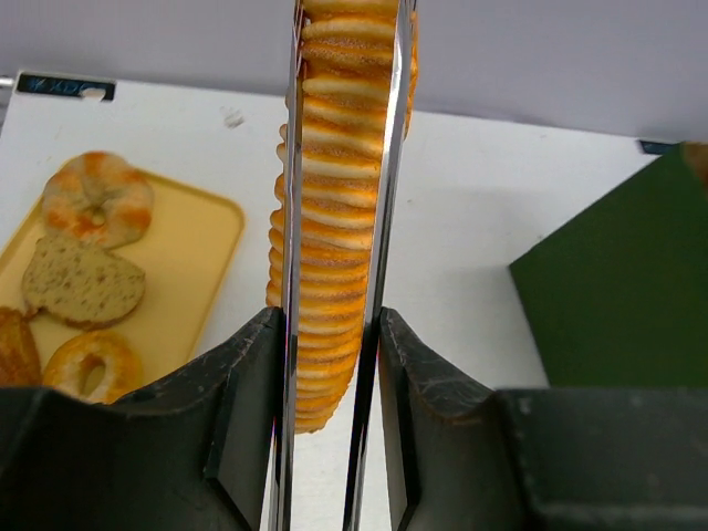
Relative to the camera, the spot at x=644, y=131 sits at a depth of 0.788 m.
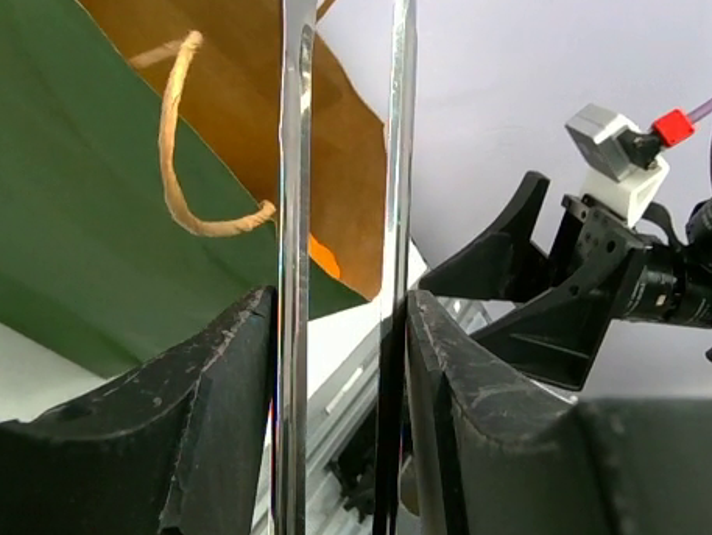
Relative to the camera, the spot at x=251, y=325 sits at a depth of 0.120 m.
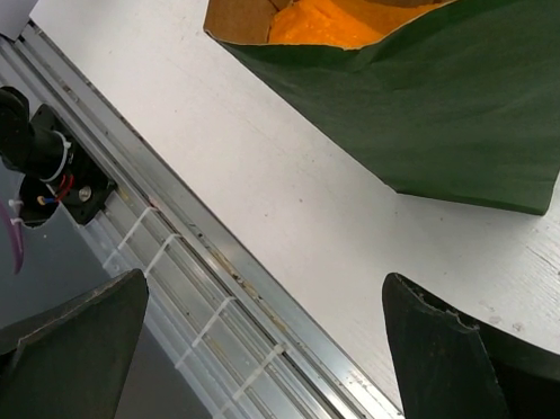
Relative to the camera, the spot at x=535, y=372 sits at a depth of 0.066 m.
